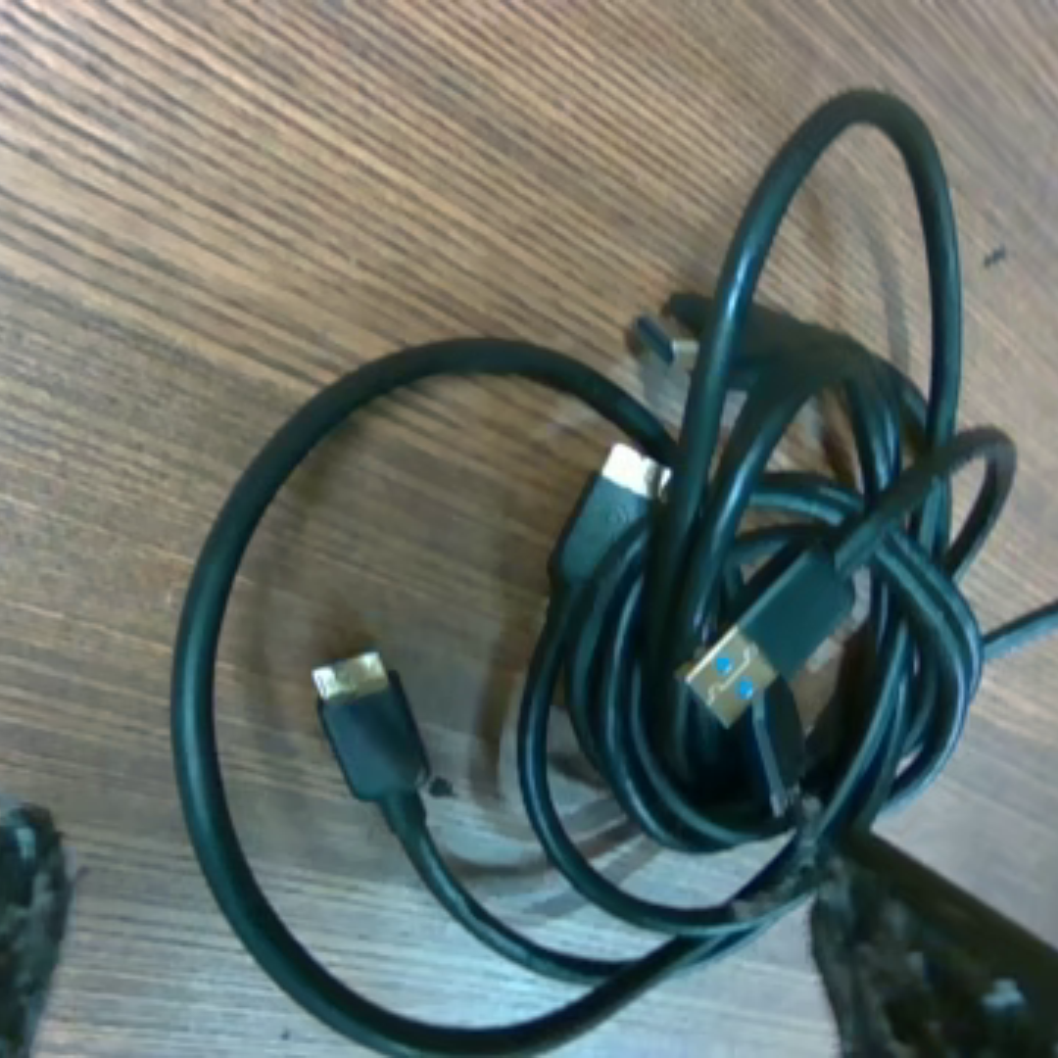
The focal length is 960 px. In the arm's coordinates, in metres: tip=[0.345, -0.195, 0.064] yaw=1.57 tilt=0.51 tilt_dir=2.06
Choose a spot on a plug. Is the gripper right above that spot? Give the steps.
Plug: at (365, 706)
Where the gripper would land: (250, 636)
Offset right in the picture ≈ 0.016 m
Offset up in the picture ≈ -0.011 m
Picture right, in the arm's axes = (cos(yaw), sin(yaw)) = (cos(1.57), sin(1.57)) = (0.001, 1.000)
Picture up, in the arm's axes = (-sin(yaw), cos(yaw)) = (-1.000, 0.001)
Move = offset right × picture right + offset up × picture up = 0.016 × (0.001, 1.000) + (-0.011) × (-1.000, 0.001) = (0.011, 0.016) m
Goal = tip + move = (0.345, -0.195) + (0.011, 0.016) = (0.356, -0.179) m
Length of the move = √(0.011² + 0.016²) = 0.019 m
Lined up (within 0.02 m)? 0.019 < 0.02, so yes
